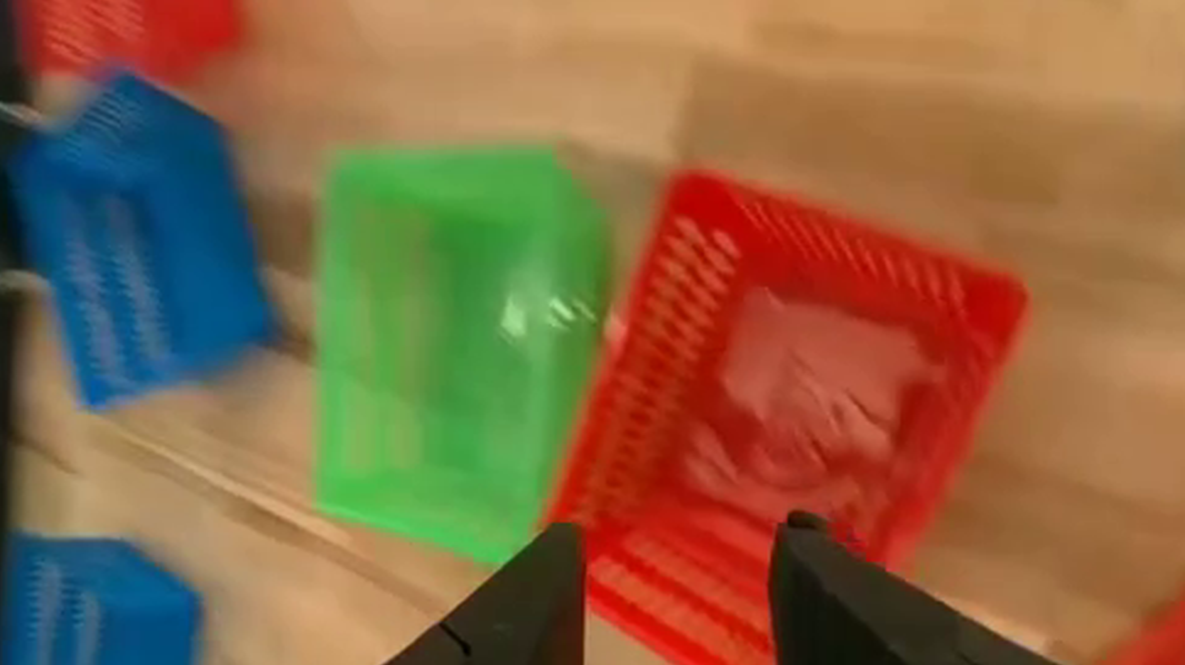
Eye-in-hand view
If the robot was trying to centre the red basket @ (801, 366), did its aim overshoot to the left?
yes
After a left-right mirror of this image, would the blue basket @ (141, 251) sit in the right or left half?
right
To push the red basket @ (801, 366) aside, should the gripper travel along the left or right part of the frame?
right
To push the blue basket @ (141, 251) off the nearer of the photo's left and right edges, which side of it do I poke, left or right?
right
